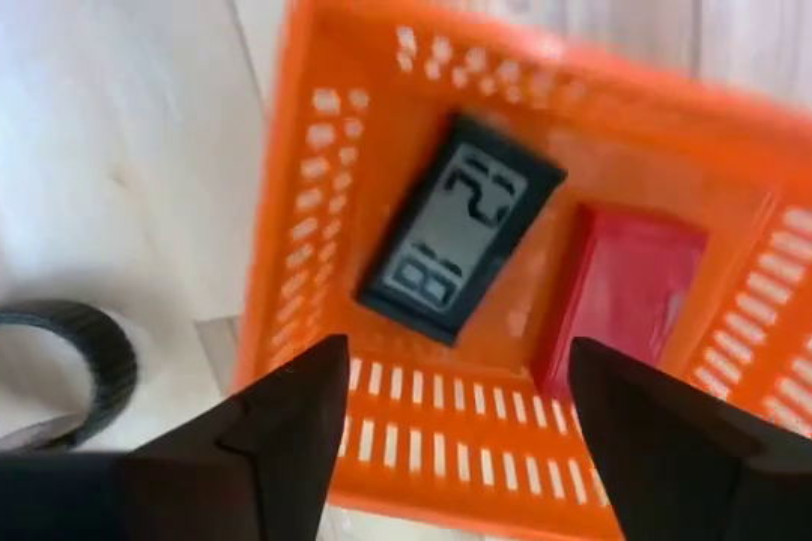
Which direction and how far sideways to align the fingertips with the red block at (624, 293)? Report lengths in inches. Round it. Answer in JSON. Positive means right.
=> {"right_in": 2}
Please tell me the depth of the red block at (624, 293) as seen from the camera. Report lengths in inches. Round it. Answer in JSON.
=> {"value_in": 6}
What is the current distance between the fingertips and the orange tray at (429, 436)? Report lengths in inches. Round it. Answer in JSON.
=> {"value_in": 2}
